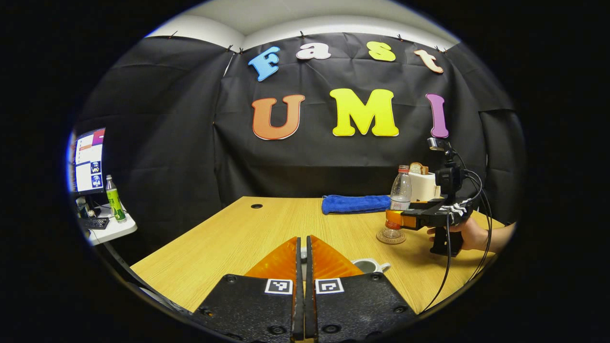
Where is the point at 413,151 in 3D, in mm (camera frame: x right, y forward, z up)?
(543, 627, 117)

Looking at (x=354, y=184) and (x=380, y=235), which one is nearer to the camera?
(x=380, y=235)

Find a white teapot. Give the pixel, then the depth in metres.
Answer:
(367, 264), 0.195 metres

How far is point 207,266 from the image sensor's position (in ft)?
0.69

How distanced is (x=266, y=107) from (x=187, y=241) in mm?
786

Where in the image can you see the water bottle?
(400,198)

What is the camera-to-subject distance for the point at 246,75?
2.509ft

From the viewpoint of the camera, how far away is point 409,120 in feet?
2.01

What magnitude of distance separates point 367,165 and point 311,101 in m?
0.46

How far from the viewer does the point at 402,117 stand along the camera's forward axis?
62.0 cm

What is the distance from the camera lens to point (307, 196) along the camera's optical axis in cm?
74.9

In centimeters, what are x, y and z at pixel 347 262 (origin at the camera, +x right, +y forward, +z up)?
(3.1, 9.0, -7.5)

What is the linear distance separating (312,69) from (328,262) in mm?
966

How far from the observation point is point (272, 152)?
0.75m

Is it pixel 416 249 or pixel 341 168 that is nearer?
pixel 416 249

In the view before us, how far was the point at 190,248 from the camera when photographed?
0.26 meters

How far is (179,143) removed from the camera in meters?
0.57

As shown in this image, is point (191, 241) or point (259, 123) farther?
point (259, 123)

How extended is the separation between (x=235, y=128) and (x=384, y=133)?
2.585 feet
